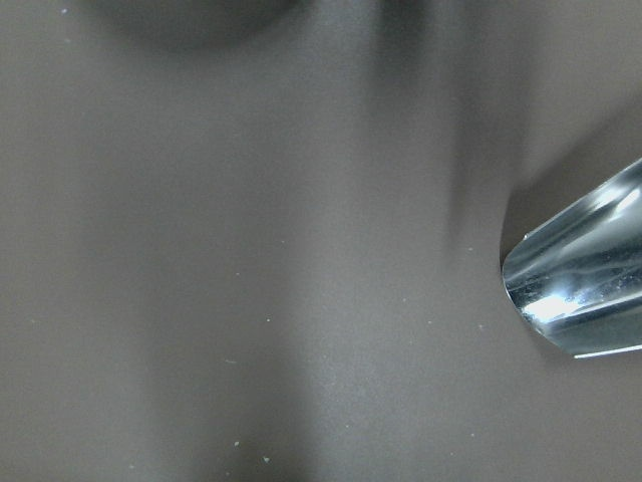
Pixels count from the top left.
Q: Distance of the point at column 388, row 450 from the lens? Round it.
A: roughly 27 cm
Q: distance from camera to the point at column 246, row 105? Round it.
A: roughly 24 cm
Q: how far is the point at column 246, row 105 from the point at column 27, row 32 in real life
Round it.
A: roughly 12 cm
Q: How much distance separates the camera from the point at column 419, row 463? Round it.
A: roughly 27 cm
